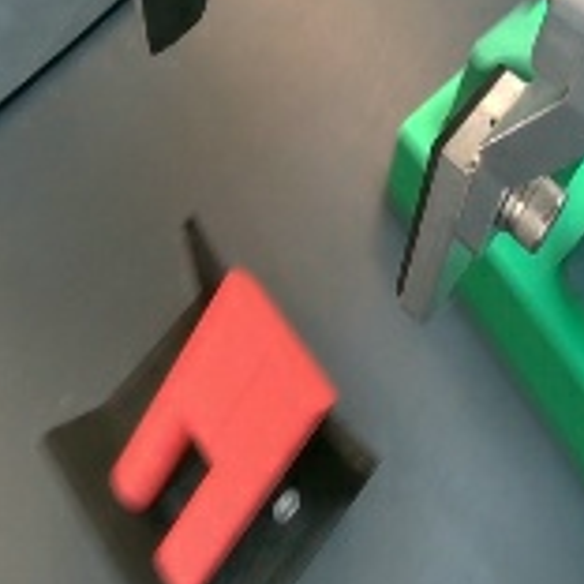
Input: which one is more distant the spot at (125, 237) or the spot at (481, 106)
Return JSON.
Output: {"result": "spot at (125, 237)"}
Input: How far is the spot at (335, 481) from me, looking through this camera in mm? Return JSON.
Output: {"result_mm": 304}
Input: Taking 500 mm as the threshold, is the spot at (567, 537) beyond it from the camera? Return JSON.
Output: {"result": false}
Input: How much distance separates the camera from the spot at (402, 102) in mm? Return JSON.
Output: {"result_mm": 384}
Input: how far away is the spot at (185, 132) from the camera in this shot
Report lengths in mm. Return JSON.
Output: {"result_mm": 372}
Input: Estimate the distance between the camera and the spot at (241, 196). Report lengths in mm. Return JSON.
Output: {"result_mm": 361}
